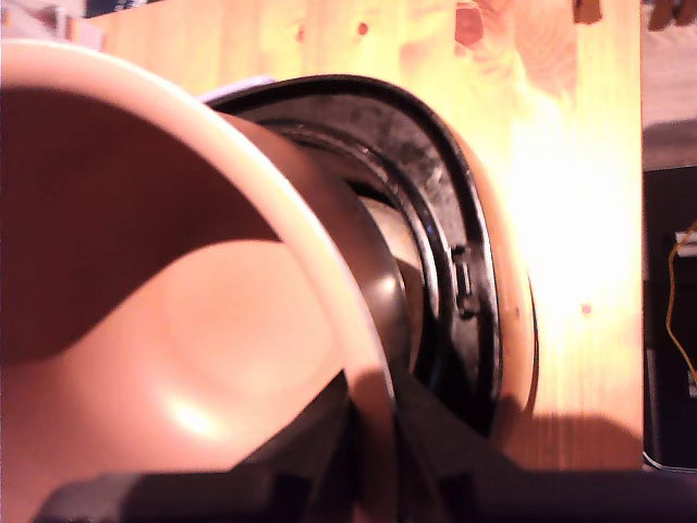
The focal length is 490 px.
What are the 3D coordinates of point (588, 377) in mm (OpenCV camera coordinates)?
(158, 79, 332)

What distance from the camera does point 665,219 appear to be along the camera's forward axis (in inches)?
33.88

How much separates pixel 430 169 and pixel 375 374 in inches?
5.25

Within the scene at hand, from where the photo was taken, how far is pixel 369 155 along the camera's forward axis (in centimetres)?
22.3

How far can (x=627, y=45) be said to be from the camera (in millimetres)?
351

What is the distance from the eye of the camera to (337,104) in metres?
0.235

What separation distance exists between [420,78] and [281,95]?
196 mm

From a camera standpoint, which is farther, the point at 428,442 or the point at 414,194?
the point at 414,194

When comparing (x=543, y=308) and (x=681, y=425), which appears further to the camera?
(x=681, y=425)

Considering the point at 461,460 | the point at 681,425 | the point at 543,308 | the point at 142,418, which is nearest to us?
the point at 461,460

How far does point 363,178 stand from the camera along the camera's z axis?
0.229m

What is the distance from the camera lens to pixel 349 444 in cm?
10.3

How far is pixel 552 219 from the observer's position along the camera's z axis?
353 millimetres

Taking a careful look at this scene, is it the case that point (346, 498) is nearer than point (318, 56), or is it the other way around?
point (346, 498)

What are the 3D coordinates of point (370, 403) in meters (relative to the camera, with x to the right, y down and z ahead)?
(0.004, 0.030, 0.103)

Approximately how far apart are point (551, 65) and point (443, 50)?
0.085 meters

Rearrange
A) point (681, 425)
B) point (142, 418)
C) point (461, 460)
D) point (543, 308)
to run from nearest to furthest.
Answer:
point (461, 460) → point (142, 418) → point (543, 308) → point (681, 425)

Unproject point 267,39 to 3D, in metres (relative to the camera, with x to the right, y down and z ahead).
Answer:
(-0.081, -0.209, 0.470)

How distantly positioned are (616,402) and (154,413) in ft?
0.938

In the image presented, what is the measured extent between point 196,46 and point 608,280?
1.430ft

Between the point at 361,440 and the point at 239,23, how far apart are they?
481mm

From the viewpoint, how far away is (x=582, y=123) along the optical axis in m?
0.355

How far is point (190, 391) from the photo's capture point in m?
0.187
